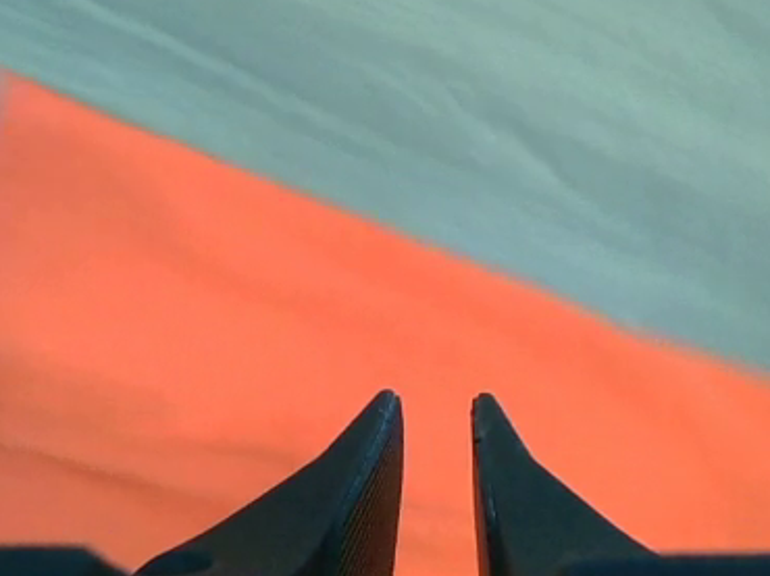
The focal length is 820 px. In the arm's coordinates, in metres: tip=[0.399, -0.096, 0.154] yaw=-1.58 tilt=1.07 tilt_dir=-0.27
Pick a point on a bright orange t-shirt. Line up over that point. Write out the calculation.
Bright orange t-shirt: pixel (215, 281)
Going straight down, the gripper lands at: (274, 417)
Error right in the picture ≈ -0.021 m
Error up in the picture ≈ 0.045 m
Picture right, in the arm's axes = (cos(yaw), sin(yaw)) = (cos(-1.58), sin(-1.58)) = (-0.009, -1.000)
Picture up, in the arm's axes = (-sin(yaw), cos(yaw)) = (1.000, -0.009)
Move = error right × picture right + error up × picture up = -0.021 × (-0.009, -1.000) + 0.045 × (1.000, -0.009) = (0.045, 0.021) m
New position = tip + move = (0.399, -0.096) + (0.045, 0.021) = (0.444, -0.075) m
Length of the move = √(0.045² + 0.021²) = 0.050 m
Lined up before the move (within 0.02 m)? 0.050 ≥ 0.02, so no
